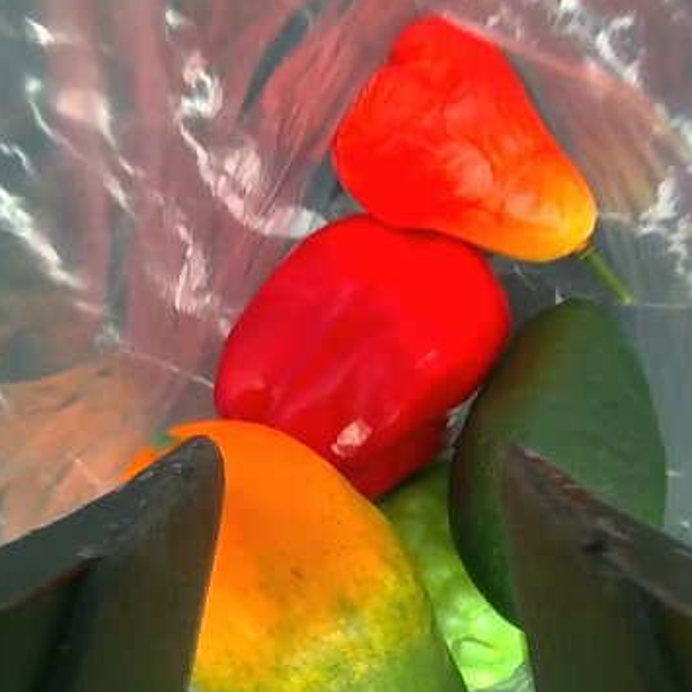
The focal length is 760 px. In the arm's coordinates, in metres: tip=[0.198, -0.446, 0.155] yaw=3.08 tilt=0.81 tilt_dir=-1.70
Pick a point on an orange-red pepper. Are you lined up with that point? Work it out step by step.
Orange-red pepper: at (457, 141)
Where the gripper would land if lowered vertically: (347, 413)
Offset right in the picture ≈ 0.031 m
Offset up in the picture ≈ 0.079 m
Picture right, in the arm's axes = (cos(yaw), sin(yaw)) = (cos(3.08), sin(3.08)) = (-0.998, 0.062)
Picture up, in the arm's axes = (-sin(yaw), cos(yaw)) = (-0.062, -0.998)
Move = offset right × picture right + offset up × picture up = 0.031 × (-0.998, 0.062) + 0.079 × (-0.062, -0.998) = (-0.036, -0.077) m
Target = tip + move = (0.198, -0.446) + (-0.036, -0.077) = (0.162, -0.523) m
Length of the move = √((-0.036)² + (-0.077)²) = 0.085 m
Lined up (within 0.02 m)? 0.085 ≥ 0.02, so no
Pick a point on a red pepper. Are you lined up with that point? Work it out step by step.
Red pepper: at (359, 344)
Where the gripper would land if lowered vertically: (347, 413)
Offset right in the picture ≈ 0.004 m
Offset up in the picture ≈ 0.020 m
Picture right, in the arm's axes = (cos(yaw), sin(yaw)) = (cos(3.08), sin(3.08)) = (-0.998, 0.062)
Picture up, in the arm's axes = (-sin(yaw), cos(yaw)) = (-0.062, -0.998)
Move = offset right × picture right + offset up × picture up = 0.004 × (-0.998, 0.062) + 0.020 × (-0.062, -0.998) = (-0.005, -0.020) m
Target = tip + move = (0.198, -0.446) + (-0.005, -0.020) = (0.193, -0.466) m
Length of the move = √((-0.005)² + (-0.020)²) = 0.021 m
Lined up (within 0.02 m)? 0.021 ≥ 0.02, so no
